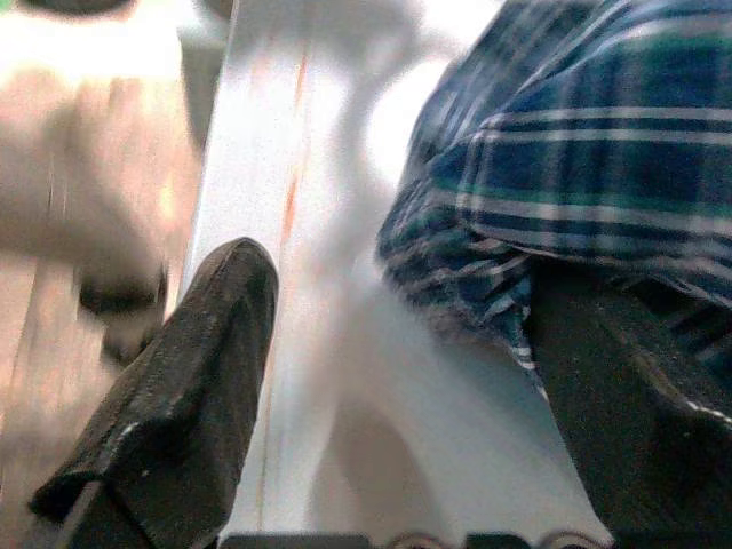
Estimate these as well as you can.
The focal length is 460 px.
Let me know the depth of the plaid shirt at [572, 170]. Give it in m. A rough figure will do. Leave out the unit. Answer skip if you can't see it.
Answer:
0.07
